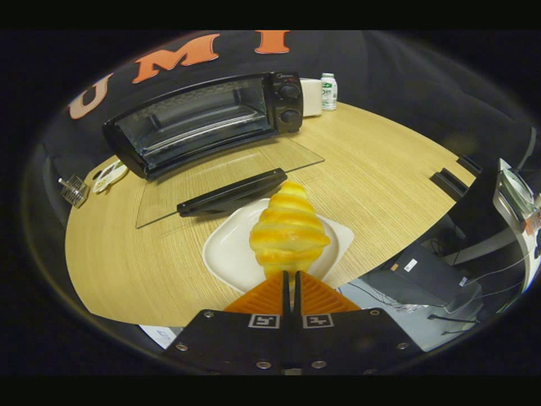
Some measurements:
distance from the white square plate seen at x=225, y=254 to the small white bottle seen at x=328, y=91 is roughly six hundred thirty-four millimetres
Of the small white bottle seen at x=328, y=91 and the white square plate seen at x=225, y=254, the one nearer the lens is the white square plate.
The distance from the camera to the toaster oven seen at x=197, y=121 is four hundred thirty millimetres.
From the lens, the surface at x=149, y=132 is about three hundred sixty-six millimetres away.
